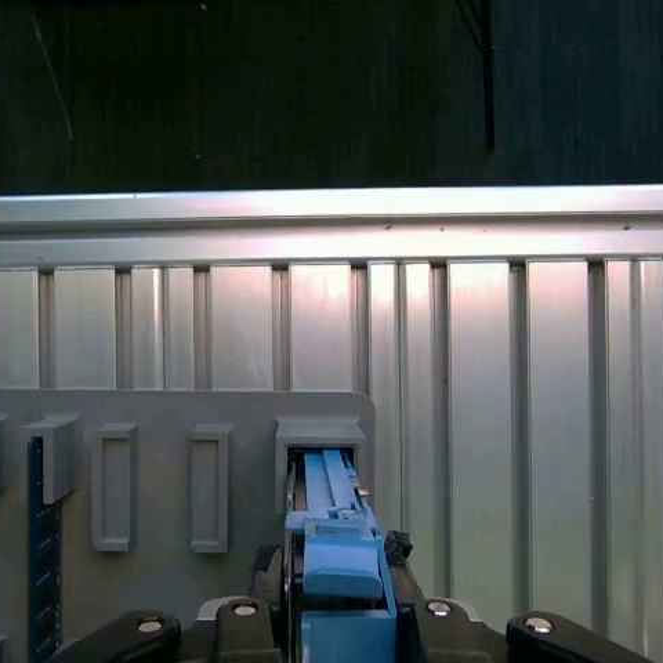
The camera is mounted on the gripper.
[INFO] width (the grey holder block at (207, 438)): 1.8 cm
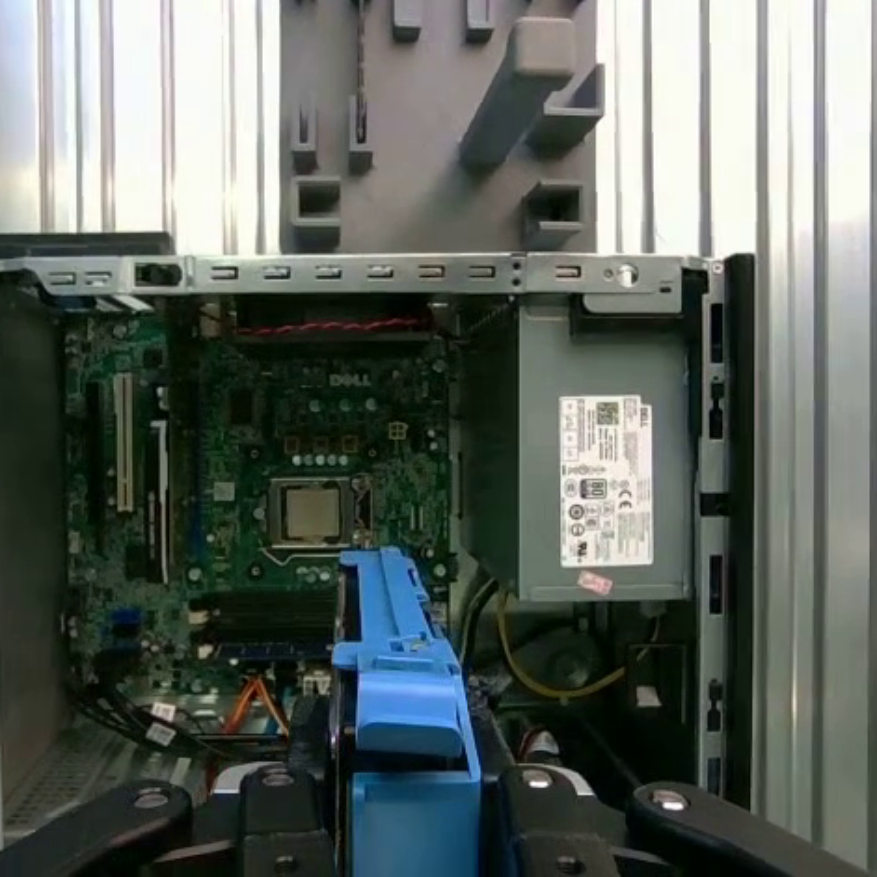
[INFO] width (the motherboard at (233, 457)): 24.3 cm
